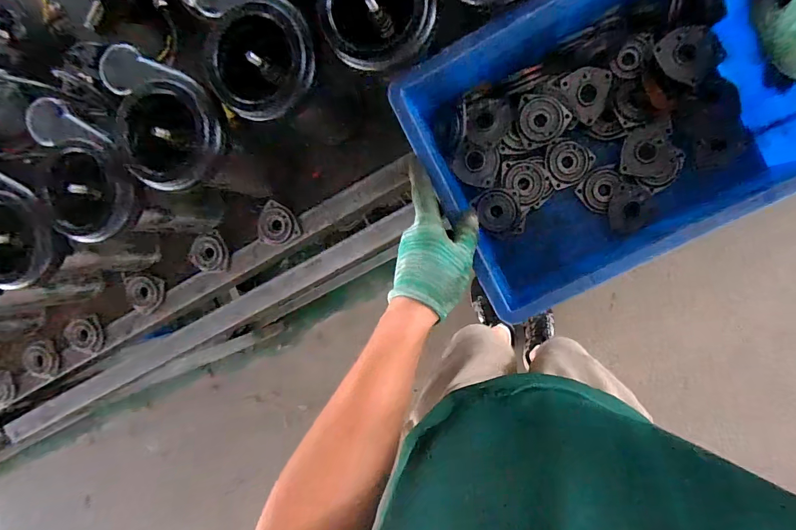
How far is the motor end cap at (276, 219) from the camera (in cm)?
61.2
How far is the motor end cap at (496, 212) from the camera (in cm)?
54.7
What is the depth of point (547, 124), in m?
0.499
